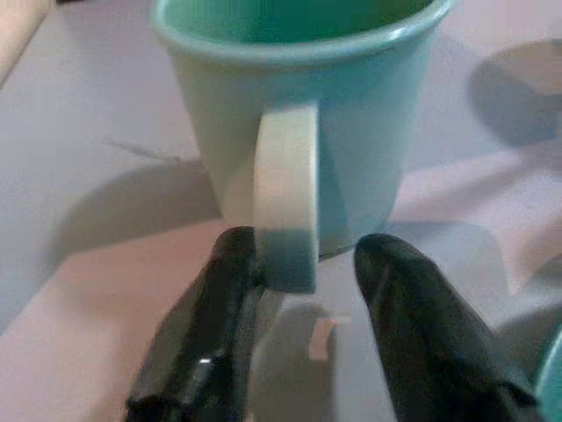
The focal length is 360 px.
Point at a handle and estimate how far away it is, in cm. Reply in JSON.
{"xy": [285, 164], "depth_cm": 7.3}
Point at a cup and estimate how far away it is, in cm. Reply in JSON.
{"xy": [301, 88], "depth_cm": 7.9}
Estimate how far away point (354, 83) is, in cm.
8.3
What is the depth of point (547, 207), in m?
0.14
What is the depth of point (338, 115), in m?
0.09
